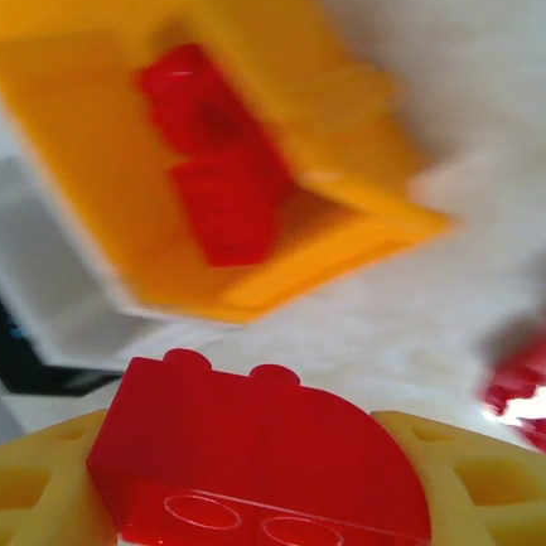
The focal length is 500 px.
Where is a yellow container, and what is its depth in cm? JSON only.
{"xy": [73, 15], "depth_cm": 22.5}
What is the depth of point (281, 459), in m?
0.071
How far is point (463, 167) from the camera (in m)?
0.187
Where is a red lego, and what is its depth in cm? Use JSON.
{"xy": [208, 457], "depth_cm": 7.1}
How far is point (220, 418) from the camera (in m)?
0.076
